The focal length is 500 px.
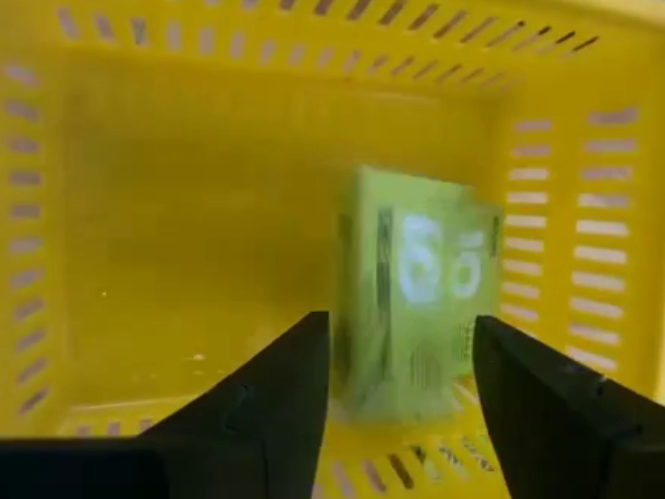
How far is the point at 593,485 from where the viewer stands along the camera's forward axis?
2.33 inches

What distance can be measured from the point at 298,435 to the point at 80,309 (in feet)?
0.333

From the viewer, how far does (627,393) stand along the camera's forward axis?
6.7 centimetres

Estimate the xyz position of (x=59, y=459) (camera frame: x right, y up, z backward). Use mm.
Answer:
(-20, -15, -37)

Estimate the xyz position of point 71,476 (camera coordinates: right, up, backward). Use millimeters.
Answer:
(-19, -17, -37)

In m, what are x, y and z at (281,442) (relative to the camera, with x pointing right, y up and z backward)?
(-0.007, -0.026, -0.068)

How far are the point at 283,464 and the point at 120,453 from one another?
0.037 meters

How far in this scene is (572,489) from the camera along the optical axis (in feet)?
0.211

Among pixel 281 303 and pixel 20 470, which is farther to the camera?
pixel 281 303

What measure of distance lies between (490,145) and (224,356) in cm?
12.6

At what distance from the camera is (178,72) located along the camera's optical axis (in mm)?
154

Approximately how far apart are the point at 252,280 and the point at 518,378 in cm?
10.3

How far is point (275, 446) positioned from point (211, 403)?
0.035 ft

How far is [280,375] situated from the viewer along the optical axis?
7.6 cm

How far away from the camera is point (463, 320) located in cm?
15.1

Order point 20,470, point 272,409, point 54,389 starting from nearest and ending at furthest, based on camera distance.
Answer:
point 20,470 → point 272,409 → point 54,389

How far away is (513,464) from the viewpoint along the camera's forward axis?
83 millimetres

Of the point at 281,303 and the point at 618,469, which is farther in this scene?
the point at 281,303

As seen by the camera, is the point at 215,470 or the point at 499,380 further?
the point at 499,380

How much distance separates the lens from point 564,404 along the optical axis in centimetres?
6.6

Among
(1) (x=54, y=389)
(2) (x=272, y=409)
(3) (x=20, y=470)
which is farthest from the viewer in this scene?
(1) (x=54, y=389)

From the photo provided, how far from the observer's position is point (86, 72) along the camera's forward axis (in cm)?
14.6

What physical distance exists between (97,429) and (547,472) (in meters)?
0.124
